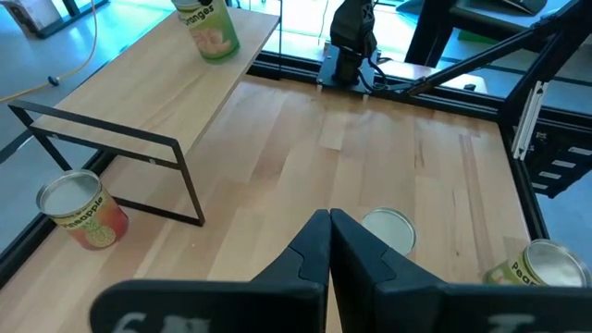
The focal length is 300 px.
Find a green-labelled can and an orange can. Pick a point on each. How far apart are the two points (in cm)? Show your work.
Green-labelled can: pixel (204, 15), depth ≈ 40.6 cm
Orange can: pixel (75, 200), depth ≈ 35.7 cm
Offset across the image ≈ 28.5 cm
Depth offset = 40.6 - 35.7 = 4.9 cm
Distance = √(offset across the image² + depth offset²) = √(28.5² + 4.9²) = 28.9 cm
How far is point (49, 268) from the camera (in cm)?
39.6
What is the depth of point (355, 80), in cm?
68.1
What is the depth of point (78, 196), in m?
0.362
